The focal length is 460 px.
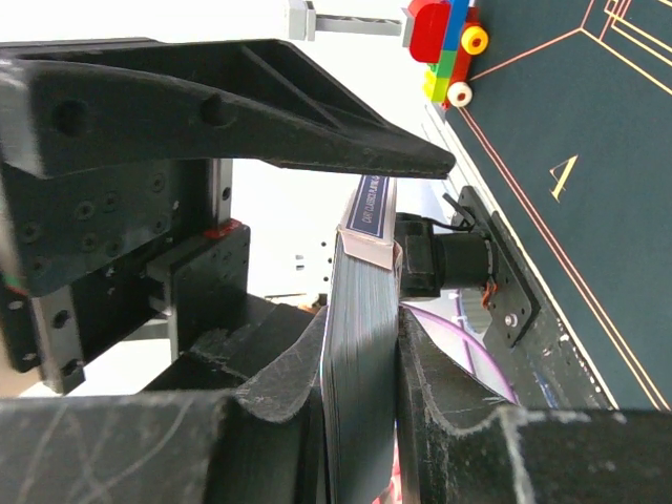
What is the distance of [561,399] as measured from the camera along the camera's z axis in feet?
1.261

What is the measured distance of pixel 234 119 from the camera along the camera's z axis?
122 mm

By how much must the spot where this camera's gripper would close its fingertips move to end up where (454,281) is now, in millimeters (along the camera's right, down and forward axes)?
(116, 4, 332)

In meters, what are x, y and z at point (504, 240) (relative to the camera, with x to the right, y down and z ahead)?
(0.181, -0.012, 0.477)

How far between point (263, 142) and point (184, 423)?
105 mm

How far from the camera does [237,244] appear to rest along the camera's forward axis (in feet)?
0.664

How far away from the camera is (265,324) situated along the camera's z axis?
8.12 inches

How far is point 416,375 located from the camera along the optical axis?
0.087 metres

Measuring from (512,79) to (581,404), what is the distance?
0.315 metres

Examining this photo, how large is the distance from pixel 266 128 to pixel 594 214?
1.000 feet

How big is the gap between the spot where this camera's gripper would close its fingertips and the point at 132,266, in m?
0.088

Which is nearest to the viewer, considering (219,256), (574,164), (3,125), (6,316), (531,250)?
(3,125)

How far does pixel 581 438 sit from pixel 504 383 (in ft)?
1.615

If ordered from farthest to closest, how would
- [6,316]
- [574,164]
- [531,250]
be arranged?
1. [531,250]
2. [574,164]
3. [6,316]

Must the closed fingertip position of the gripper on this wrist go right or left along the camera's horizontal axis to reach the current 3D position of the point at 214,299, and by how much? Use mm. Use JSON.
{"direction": "left", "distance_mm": 62}

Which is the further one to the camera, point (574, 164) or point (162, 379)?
point (574, 164)

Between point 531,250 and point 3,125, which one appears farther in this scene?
point 531,250

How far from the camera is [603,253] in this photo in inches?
13.01

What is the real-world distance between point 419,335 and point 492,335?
17.00 inches

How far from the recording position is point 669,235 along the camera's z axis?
270mm

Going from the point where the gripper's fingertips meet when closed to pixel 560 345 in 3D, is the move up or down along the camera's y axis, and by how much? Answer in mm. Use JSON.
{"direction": "down", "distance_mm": 55}

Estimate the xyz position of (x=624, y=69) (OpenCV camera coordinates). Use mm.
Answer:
(202, -128, 302)

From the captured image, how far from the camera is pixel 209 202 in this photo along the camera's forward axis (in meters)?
0.190

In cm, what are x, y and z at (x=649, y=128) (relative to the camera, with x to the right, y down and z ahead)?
(20.7, -8.2, 28.4)

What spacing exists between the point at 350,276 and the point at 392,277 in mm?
13

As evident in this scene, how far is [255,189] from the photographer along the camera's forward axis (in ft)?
2.498
